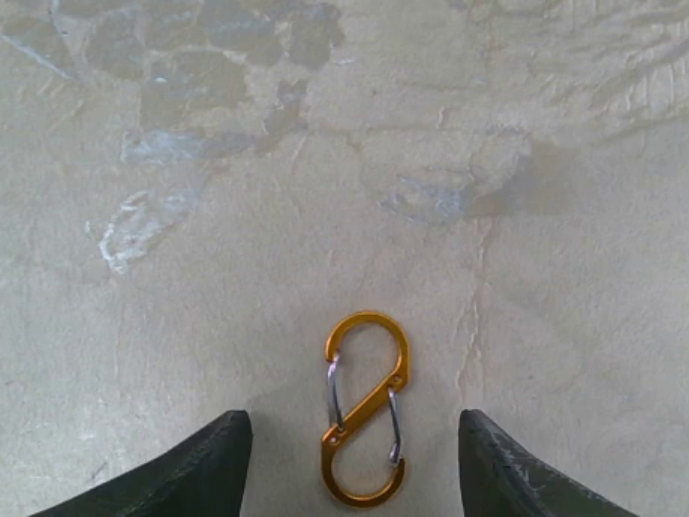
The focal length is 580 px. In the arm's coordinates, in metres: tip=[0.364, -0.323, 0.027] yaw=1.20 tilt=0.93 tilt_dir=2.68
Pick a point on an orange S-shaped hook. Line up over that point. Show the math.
Orange S-shaped hook: at (345, 426)
Going straight down, the gripper lands at: (350, 421)
Error right in the picture ≈ -0.002 m
Error up in the picture ≈ -0.002 m
Picture right, in the arm's axes = (cos(yaw), sin(yaw)) = (cos(1.20), sin(1.20)) = (0.362, 0.932)
Picture up, in the arm's axes = (-sin(yaw), cos(yaw)) = (-0.932, 0.362)
Move = error right × picture right + error up × picture up = -0.002 × (0.362, 0.932) + (-0.002) × (-0.932, 0.362) = (0.001, -0.003) m
Target = tip + move = (0.364, -0.323) + (0.001, -0.003) = (0.365, -0.326) m
Distance to move = √(0.001² + (-0.003)²) = 0.003 m
Lined up already (within 0.02 m)? 0.003 < 0.02, so yes
